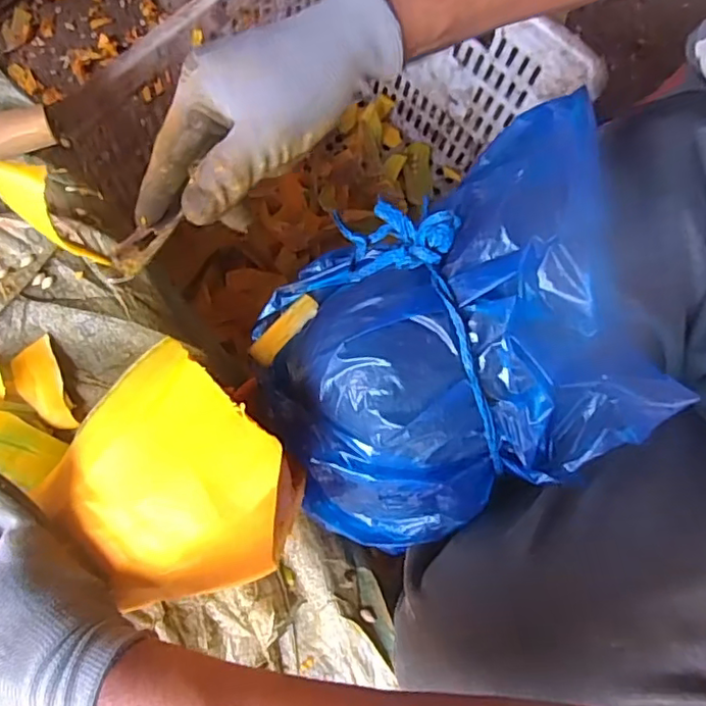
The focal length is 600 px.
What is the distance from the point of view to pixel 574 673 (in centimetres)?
29.1

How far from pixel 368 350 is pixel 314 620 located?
208 millimetres

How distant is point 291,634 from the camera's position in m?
0.406

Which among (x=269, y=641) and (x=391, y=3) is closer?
(x=391, y=3)

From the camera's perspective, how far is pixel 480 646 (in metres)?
0.299

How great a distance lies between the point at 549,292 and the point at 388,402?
9.6 cm

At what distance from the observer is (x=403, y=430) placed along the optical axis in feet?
1.013

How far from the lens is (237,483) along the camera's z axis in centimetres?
29.7

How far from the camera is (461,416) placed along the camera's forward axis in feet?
1.047

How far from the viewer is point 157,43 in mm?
586

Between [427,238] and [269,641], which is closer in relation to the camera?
[427,238]

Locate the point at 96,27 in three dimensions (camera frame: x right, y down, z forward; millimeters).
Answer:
(-415, -524, 923)

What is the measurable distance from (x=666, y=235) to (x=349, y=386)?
0.199m

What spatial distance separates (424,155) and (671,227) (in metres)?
0.570

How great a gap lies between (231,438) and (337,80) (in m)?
0.193

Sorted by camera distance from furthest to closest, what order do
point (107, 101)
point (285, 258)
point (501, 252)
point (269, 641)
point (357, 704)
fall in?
point (285, 258), point (107, 101), point (269, 641), point (501, 252), point (357, 704)

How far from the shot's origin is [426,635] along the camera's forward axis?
31.3 centimetres

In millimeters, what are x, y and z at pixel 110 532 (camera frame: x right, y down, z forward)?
(-127, 94, 298)

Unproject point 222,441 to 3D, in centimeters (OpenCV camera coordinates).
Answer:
(-6.7, 4.5, 29.7)

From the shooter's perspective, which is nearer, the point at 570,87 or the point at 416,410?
the point at 416,410

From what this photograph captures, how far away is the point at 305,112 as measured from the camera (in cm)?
31.2

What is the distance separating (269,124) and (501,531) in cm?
25.3

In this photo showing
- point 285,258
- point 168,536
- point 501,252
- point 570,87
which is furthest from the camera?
point 285,258
